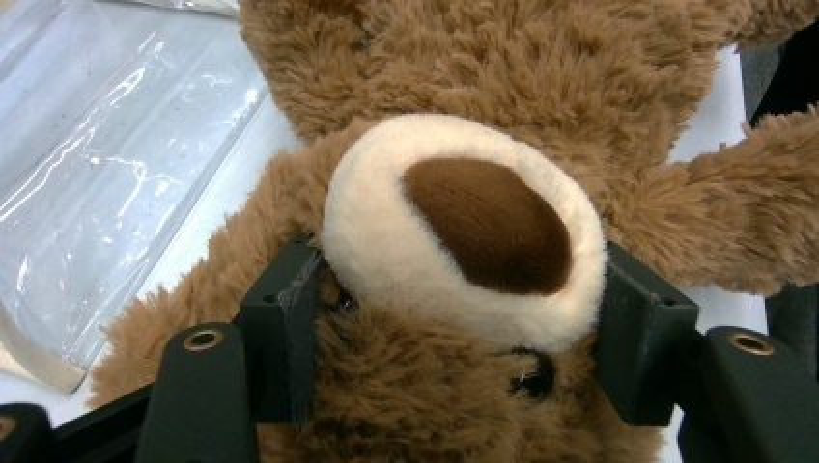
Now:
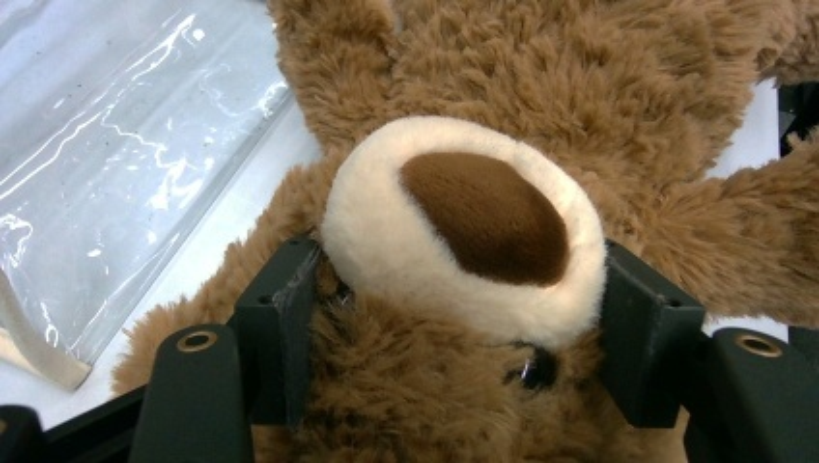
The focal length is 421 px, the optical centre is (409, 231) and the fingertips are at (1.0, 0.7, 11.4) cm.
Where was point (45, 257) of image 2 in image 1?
[41, 276]
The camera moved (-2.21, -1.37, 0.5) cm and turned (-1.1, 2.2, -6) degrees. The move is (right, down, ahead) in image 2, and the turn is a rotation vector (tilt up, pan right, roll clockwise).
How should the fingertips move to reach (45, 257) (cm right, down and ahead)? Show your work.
In image 1: (41, 276)
Lens distortion: small
Without the rotation = (41, 276) rotated by (1.1, -2.2, 6) degrees = (9, 228)
Disparity in x = 9 - 45 = -36 px
Pixels from centre = 9 - 409 = -400 px
Depth = (focal length · move right - pixels from centre · move ahead) / disparity = (421 · (-2.21) - (-400) · 0.5) / (-36) = (-930.41 - (-200)) / (-36) = -730.41 / (-36) = 20.3 cm
Right of the camera ≈ -17.8 cm
Down from the camera ≈ 1.3 cm
Offset = (right, down, depth) - fingertips = (-17.8, 1.3, 20.3) - (1.0, 0.7, 11.4) = (-18.8, 0.6, 8.9) cm
Would the fingertips close on that exact spot? no
